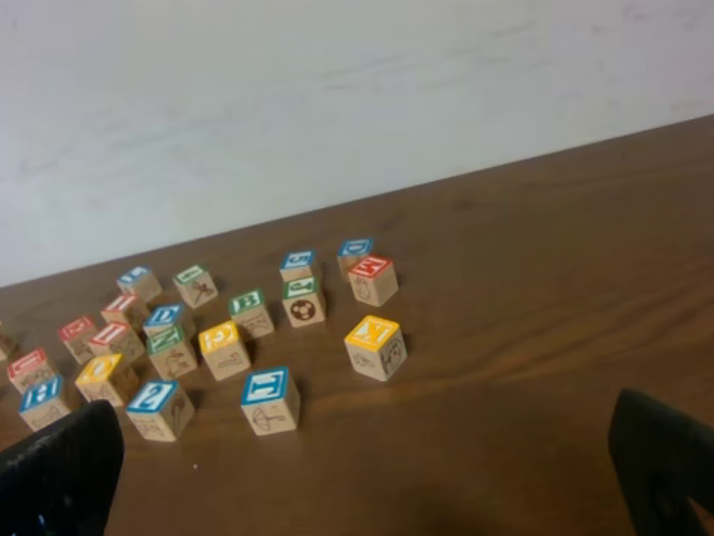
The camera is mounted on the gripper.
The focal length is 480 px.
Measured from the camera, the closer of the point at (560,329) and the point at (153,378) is the point at (560,329).
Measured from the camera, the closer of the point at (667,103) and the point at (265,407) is the point at (265,407).
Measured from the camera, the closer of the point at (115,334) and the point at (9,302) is the point at (115,334).
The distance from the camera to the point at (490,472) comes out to 261 millimeters.
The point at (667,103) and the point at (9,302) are 864 millimeters apart.
